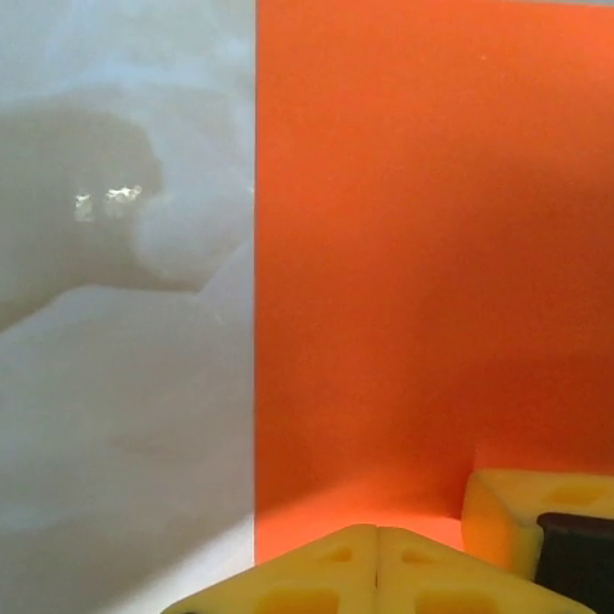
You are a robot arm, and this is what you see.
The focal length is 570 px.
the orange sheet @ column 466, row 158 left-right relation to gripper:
Right
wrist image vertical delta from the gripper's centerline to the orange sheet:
0.057 m up
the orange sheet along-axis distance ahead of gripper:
0.046 m
